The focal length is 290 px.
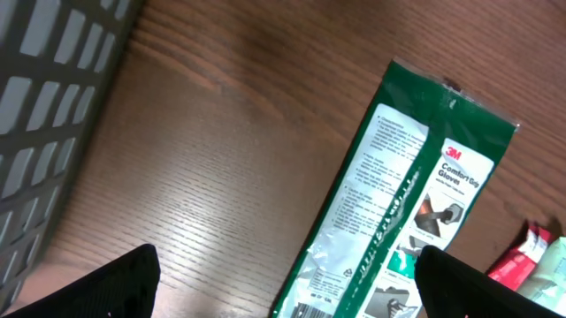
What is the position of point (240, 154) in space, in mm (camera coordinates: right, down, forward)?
(-38, -5, 249)

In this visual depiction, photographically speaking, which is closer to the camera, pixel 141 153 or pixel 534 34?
pixel 141 153

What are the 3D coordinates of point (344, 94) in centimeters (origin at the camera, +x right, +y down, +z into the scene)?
(5.2, -5.8, 25.2)

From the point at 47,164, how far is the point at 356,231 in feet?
0.766

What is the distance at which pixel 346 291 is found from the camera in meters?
0.265

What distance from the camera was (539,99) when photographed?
275mm

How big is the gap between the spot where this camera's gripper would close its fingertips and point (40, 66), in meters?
0.135

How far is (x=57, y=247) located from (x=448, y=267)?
0.964 feet

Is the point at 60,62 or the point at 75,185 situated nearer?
the point at 60,62

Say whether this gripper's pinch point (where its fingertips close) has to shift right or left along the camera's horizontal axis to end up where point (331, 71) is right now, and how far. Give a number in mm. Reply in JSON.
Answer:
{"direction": "right", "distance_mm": 41}

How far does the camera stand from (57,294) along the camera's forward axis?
2.47 inches

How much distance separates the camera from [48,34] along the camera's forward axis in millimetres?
124

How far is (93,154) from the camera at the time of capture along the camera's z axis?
9.25 inches

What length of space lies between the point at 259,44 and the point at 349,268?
214 millimetres

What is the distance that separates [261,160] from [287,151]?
0.024 m

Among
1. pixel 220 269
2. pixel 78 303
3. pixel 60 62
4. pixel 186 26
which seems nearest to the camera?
pixel 78 303

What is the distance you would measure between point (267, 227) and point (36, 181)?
0.167 meters

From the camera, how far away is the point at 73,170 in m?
0.231

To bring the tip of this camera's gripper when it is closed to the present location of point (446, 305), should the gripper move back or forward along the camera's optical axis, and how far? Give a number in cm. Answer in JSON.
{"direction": "back", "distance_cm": 1.7}

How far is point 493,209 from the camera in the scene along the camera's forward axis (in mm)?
286

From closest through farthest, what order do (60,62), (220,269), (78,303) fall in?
1. (78,303)
2. (60,62)
3. (220,269)

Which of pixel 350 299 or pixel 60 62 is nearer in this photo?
pixel 60 62

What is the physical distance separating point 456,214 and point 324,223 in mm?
128

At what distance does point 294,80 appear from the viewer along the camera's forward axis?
24.6 centimetres

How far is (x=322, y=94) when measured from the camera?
25.0 centimetres

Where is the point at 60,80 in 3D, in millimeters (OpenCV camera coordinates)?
(-116, -41, 147)

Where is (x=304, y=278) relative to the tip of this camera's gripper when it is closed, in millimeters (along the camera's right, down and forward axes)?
(19, 75, 166)
